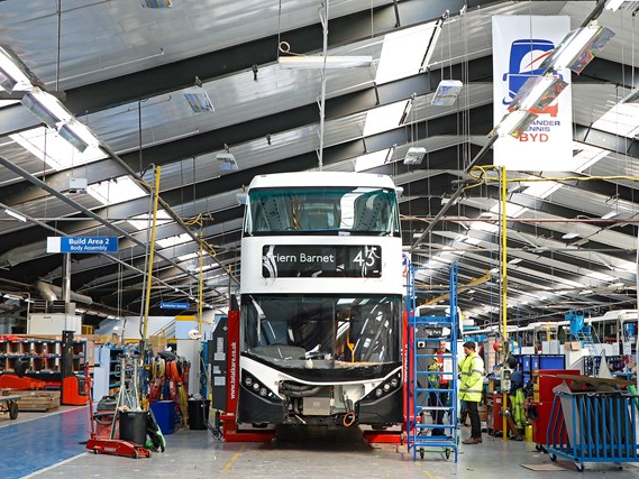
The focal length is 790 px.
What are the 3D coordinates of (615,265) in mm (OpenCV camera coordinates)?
(13352, 1164, 35435)

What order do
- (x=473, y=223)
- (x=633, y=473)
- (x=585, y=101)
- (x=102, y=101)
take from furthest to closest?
(x=473, y=223) → (x=585, y=101) → (x=102, y=101) → (x=633, y=473)

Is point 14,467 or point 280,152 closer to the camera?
point 14,467

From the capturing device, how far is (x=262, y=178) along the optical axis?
12.8 m

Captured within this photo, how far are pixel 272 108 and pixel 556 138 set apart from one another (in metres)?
7.30

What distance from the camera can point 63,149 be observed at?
1953cm

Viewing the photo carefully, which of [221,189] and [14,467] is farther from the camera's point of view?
[221,189]

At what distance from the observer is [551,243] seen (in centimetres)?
3430

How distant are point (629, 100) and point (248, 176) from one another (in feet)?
41.1

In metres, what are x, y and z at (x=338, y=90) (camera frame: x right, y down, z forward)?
(0.46, -3.58, 18.84)

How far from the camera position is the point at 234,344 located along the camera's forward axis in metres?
12.8

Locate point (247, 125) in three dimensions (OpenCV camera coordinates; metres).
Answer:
(-1.77, -2.83, 19.39)

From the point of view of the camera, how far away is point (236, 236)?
3387 cm

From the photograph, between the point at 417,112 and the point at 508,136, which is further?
the point at 417,112

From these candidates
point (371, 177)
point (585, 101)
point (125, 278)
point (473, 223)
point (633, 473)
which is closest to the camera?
point (633, 473)

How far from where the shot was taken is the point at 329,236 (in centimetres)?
1210

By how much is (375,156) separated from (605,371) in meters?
14.0

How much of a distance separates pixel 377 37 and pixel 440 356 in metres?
7.42

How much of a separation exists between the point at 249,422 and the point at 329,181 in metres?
3.98

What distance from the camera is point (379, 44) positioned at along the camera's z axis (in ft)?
54.1

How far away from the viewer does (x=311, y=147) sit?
2269 cm

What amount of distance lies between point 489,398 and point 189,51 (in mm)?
9908

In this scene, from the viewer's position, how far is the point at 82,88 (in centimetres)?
1551
